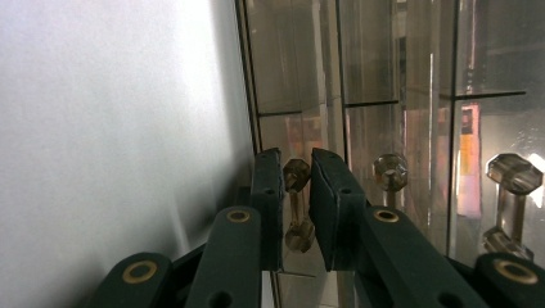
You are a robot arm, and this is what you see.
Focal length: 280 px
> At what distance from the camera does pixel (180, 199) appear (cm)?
7.4 cm
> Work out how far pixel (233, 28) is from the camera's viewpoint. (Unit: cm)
10.3 cm
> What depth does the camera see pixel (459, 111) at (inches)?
3.5 in
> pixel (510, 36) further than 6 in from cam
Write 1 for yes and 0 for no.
0
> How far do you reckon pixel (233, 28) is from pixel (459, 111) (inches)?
3.2 in
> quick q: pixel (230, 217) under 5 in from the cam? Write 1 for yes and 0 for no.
1
